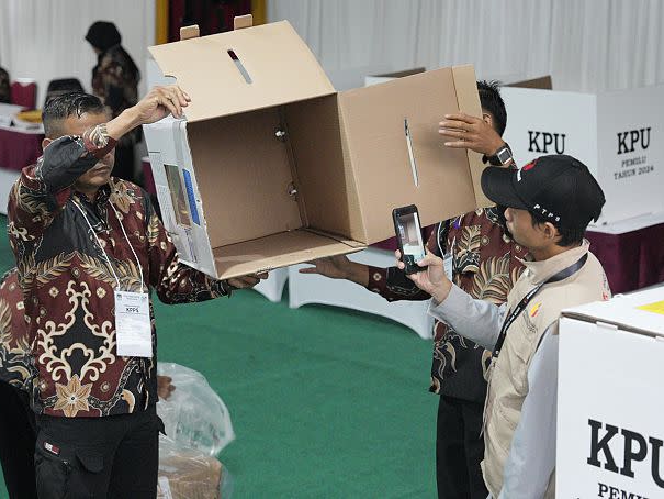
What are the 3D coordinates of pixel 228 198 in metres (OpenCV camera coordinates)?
(-0.22, -0.11, 2.50)

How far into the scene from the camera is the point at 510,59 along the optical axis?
727 centimetres

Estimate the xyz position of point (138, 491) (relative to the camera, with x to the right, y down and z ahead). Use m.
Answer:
(-0.43, 0.54, 2.57)

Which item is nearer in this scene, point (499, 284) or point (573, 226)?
point (573, 226)

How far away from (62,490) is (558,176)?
1.25 meters

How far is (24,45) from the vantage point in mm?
11707

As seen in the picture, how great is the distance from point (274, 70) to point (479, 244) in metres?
0.73

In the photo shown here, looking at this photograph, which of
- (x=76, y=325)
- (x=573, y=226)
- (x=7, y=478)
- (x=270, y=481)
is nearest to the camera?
(x=573, y=226)

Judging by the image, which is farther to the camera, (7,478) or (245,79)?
(7,478)

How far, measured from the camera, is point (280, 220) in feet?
8.52

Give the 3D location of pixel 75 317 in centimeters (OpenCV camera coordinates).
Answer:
(-54, 14, 242)

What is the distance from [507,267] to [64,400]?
104 centimetres

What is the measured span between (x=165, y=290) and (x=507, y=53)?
507 cm

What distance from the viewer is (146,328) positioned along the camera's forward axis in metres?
2.42

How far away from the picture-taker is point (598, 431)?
60.1 inches

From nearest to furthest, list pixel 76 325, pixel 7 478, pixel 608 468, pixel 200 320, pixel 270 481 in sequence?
pixel 608 468 < pixel 76 325 < pixel 7 478 < pixel 270 481 < pixel 200 320

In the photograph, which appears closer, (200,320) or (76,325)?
(76,325)

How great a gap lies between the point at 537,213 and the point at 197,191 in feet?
2.08

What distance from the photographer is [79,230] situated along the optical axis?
7.94ft

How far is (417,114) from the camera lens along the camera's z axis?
2372 mm

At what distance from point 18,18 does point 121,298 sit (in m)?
9.99

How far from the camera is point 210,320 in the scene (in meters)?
6.06

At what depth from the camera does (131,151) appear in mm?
8407
